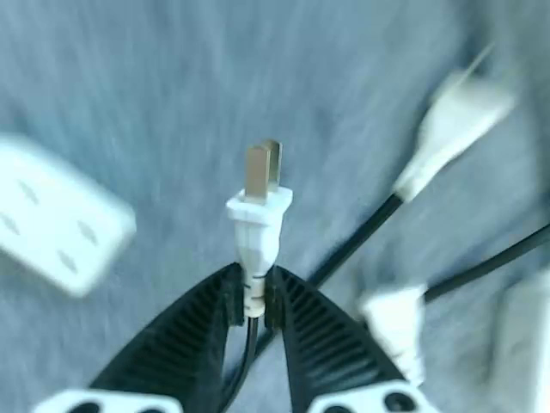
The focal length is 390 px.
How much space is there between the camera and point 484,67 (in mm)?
146

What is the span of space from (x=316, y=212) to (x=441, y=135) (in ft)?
0.174

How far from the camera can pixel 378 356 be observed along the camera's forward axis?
0.289 feet

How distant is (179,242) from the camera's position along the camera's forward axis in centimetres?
14.9

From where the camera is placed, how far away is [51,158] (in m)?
0.140

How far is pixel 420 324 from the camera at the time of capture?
16.1cm

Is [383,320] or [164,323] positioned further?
[383,320]

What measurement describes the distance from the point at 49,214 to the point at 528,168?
176 mm

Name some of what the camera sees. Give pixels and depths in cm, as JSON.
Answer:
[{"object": "white two-prong plug", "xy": [257, 220], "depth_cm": 10.6}, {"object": "white outlet block", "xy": [57, 227], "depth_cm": 12.6}]

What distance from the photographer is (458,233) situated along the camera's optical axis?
0.157 meters

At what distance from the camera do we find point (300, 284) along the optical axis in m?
0.115

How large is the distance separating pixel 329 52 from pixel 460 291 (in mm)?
109

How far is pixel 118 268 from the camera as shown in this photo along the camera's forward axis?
0.149m

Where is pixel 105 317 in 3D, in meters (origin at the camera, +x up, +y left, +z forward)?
(-0.043, 0.069, 0.151)

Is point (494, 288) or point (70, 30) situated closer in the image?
point (70, 30)

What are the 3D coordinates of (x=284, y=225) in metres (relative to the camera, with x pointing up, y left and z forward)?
(-0.007, 0.000, 0.150)

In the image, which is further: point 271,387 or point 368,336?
point 271,387
